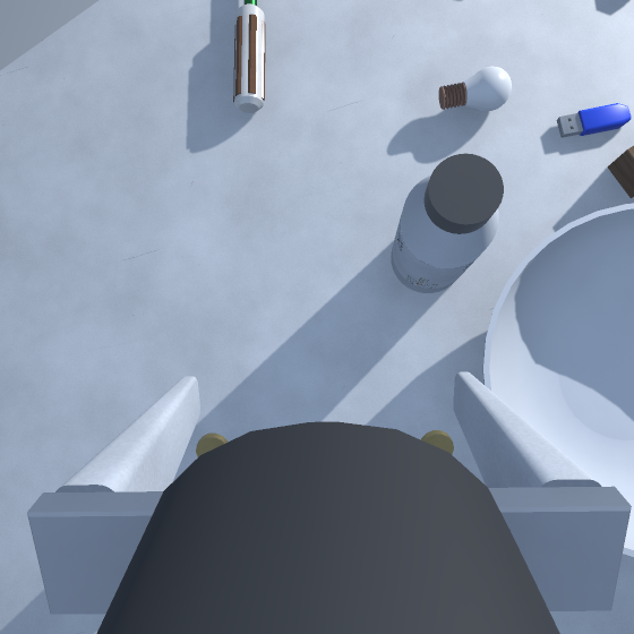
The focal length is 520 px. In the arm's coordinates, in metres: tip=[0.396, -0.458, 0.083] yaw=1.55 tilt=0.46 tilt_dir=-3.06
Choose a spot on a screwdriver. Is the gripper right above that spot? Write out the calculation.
Screwdriver: pixel (249, 58)
Going straight down, the gripper lands at: (340, 391)
Error right in the picture ~ -0.053 m
Error up in the picture ~ 0.207 m
Picture right, in the arm's axes = (cos(yaw), sin(yaw)) = (cos(1.55), sin(1.55)) = (0.021, 1.000)
Picture up, in the arm's axes = (-sin(yaw), cos(yaw)) = (-1.000, 0.021)
Move = error right * picture right + error up * picture up = -0.053 * (0.021, 1.000) + 0.207 * (-1.000, 0.021) = (-0.208, -0.049) m
New position = tip + move = (0.396, -0.458) + (-0.208, -0.049) = (0.188, -0.507) m
Length of the move = sqrt((-0.208)**2 + (-0.049)**2) = 0.214 m
Lined up (within 0.02 m)? 0.214 >= 0.02, so no
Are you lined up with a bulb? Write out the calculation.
Bulb: pixel (478, 91)
Going straight down, the gripper lands at: (340, 391)
Error right in the picture ~ 0.085 m
Error up in the picture ~ 0.177 m
Picture right, in the arm's axes = (cos(yaw), sin(yaw)) = (cos(1.55), sin(1.55)) = (0.021, 1.000)
Picture up, in the arm's axes = (-sin(yaw), cos(yaw)) = (-1.000, 0.021)
Move = error right * picture right + error up * picture up = 0.085 * (0.021, 1.000) + 0.177 * (-1.000, 0.021) = (-0.175, 0.089) m
New position = tip + move = (0.396, -0.458) + (-0.175, 0.089) = (0.221, -0.369) m
Length of the move = sqrt((-0.175)**2 + 0.089**2) = 0.196 m
Lined up (within 0.02 m)? 0.196 >= 0.02, so no
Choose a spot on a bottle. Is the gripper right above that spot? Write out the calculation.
Bottle: pixel (447, 223)
Going straight down, the gripper lands at: (340, 391)
Error right in the picture ~ 0.048 m
Error up in the picture ~ 0.068 m
Picture right, in the arm's axes = (cos(yaw), sin(yaw)) = (cos(1.55), sin(1.55)) = (0.021, 1.000)
Picture up, in the arm's axes = (-sin(yaw), cos(yaw)) = (-1.000, 0.021)
Move = error right * picture right + error up * picture up = 0.048 * (0.021, 1.000) + 0.068 * (-1.000, 0.021) = (-0.067, 0.049) m
New position = tip + move = (0.396, -0.458) + (-0.067, 0.049) = (0.329, -0.409) m
Length of the move = sqrt((-0.067)**2 + 0.049**2) = 0.083 m
Lined up (within 0.02 m)? 0.083 >= 0.02, so no
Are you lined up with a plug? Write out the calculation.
Plug: pixel (594, 120)
Going straight down, the gripper lands at: (340, 391)
Error right in the picture ~ 0.157 m
Error up in the picture ~ 0.161 m
Picture right, in the arm's axes = (cos(yaw), sin(yaw)) = (cos(1.55), sin(1.55)) = (0.021, 1.000)
Picture up, in the arm's axes = (-sin(yaw), cos(yaw)) = (-1.000, 0.021)
Move = error right * picture right + error up * picture up = 0.157 * (0.021, 1.000) + 0.161 * (-1.000, 0.021) = (-0.158, 0.160) m
New position = tip + move = (0.396, -0.458) + (-0.158, 0.160) = (0.238, -0.298) m
Length of the move = sqrt((-0.158)**2 + 0.160**2) = 0.225 m
Lined up (within 0.02 m)? 0.225 >= 0.02, so no
